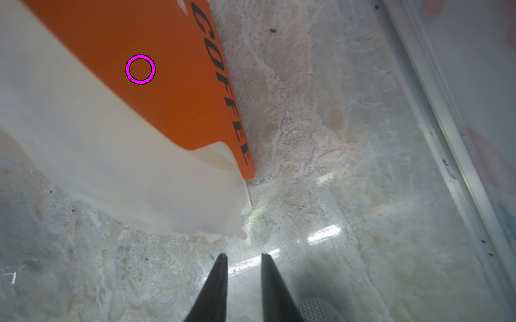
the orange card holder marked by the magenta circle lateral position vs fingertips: 2.9 cm left.
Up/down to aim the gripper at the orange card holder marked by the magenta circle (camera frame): Up.
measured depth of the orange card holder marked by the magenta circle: 5.3 cm.
